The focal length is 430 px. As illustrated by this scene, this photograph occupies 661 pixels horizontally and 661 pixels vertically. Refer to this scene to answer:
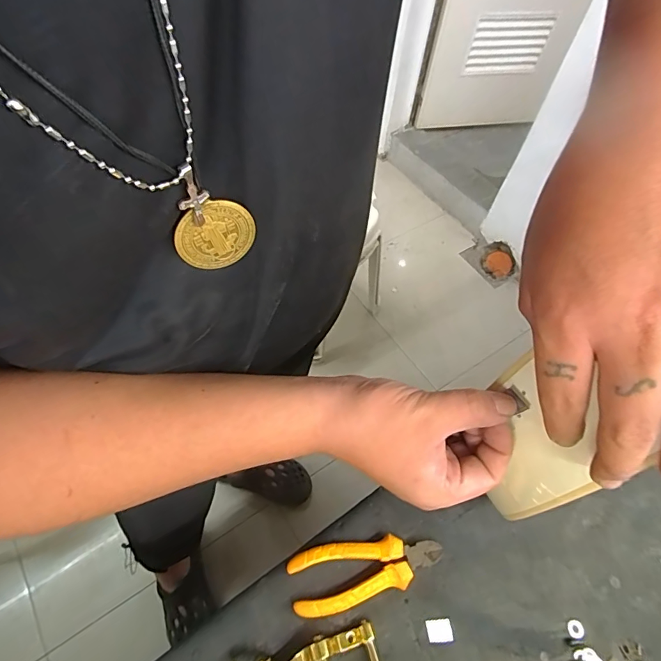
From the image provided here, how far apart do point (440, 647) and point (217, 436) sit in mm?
328

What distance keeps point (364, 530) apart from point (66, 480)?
31.1cm

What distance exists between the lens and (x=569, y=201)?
19.1 centimetres

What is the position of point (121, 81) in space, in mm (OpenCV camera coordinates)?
(-76, -91, 156)

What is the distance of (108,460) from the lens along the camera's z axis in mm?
255

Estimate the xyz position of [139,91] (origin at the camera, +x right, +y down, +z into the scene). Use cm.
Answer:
(-7.3, -9.1, 16.3)

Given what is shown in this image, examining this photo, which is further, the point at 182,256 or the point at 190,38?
the point at 182,256

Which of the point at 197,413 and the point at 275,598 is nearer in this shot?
the point at 197,413

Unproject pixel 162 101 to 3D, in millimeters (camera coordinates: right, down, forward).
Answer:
(-68, -93, 172)

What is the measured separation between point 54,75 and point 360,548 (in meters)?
0.440

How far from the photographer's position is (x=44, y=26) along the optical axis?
0.431 feet

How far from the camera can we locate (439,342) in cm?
149.4

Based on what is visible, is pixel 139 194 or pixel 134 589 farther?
pixel 134 589

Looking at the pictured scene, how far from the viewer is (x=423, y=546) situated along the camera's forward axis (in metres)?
0.441

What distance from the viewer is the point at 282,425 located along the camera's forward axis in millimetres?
280

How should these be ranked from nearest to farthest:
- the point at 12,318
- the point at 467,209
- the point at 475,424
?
the point at 12,318
the point at 475,424
the point at 467,209

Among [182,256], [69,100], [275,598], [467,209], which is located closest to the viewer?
[69,100]

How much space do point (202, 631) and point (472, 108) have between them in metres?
1.985

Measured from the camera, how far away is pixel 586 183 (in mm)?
183

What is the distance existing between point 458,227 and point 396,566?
1.564m

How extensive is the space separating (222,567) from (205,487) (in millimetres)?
449

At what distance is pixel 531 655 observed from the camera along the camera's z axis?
41.1 centimetres

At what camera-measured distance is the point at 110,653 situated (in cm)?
99.7
